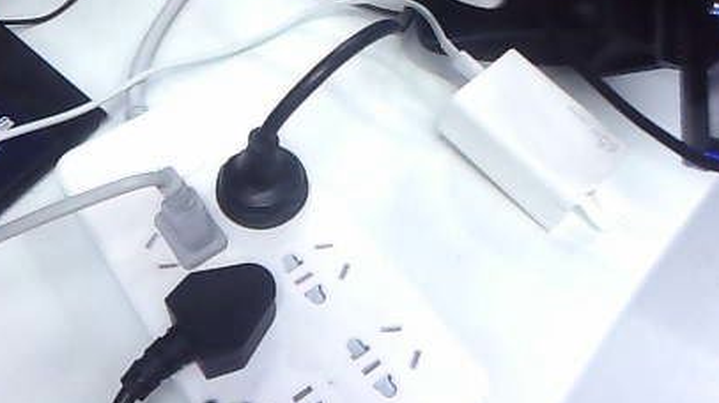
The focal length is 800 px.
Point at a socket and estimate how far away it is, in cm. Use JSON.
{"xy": [358, 380], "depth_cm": 28.2}
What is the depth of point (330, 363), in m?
0.287
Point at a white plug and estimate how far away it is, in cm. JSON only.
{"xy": [512, 121], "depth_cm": 34.8}
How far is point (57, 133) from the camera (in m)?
0.390
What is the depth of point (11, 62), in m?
0.416
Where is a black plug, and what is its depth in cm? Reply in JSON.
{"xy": [222, 306], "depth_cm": 28.2}
